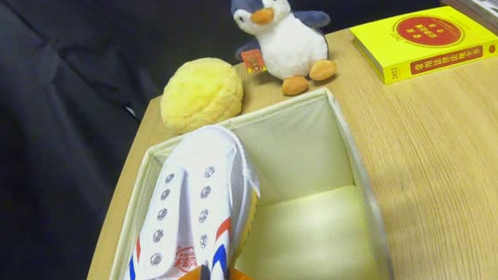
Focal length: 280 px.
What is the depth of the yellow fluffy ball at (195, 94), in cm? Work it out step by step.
Real size ≈ 16.1 cm
Edges: (160, 106), (243, 78)
Apparent size = √((243 - 160)² + (106 - 78)²) = 88 px
Distance from the camera = focal length × real size / apparent size = 280 × 16.1 / 88 = 51.2 cm
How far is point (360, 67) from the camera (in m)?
0.459
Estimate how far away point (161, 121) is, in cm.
73.2
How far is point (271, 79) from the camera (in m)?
0.568
